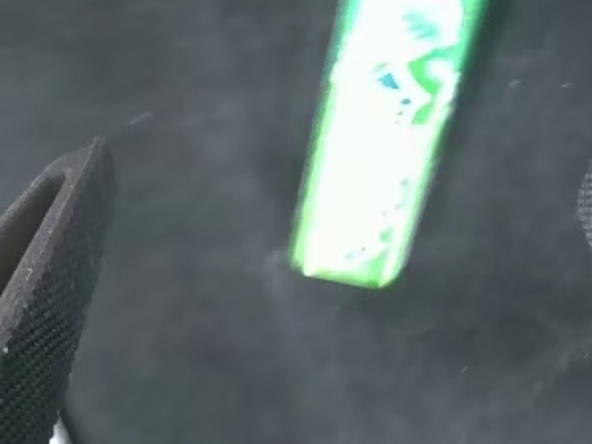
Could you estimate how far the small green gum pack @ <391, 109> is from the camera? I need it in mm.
143 mm.
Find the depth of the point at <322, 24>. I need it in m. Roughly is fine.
0.15 m.
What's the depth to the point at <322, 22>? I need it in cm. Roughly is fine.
15 cm.
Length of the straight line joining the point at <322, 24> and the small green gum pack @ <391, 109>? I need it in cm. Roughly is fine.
3 cm.
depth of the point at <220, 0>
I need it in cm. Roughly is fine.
15 cm.
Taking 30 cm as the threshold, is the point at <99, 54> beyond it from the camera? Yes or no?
No.
